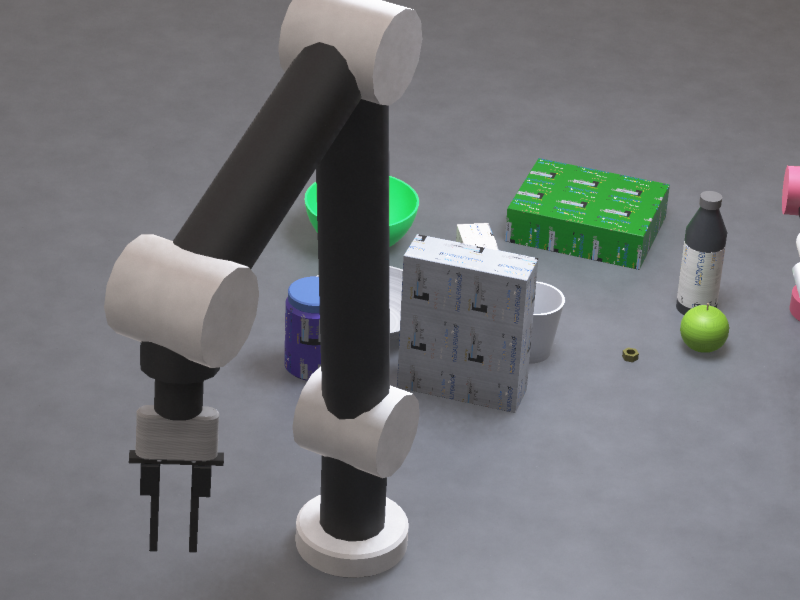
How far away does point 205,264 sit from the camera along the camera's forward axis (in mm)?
2121

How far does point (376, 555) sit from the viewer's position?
2616mm

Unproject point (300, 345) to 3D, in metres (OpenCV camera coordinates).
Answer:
(-0.130, 0.059, 2.933)

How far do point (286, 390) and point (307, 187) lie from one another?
537 mm

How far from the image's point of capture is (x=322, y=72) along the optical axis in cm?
222.6

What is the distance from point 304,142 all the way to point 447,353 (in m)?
0.757

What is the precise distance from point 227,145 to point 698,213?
809 millimetres

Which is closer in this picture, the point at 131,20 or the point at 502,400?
the point at 502,400

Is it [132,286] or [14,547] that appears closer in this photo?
[132,286]

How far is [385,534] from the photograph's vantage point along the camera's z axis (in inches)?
104.12

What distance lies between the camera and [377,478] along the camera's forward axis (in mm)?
2595

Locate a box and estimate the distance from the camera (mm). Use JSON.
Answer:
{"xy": [466, 322], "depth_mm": 2875}

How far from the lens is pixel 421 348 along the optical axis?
2.917 meters

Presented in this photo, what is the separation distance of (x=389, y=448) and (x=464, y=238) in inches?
28.12

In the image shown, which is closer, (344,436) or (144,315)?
(144,315)

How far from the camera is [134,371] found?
296.8cm

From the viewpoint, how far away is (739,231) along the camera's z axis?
10.969ft

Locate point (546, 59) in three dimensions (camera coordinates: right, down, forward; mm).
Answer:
(247, -406, 3800)
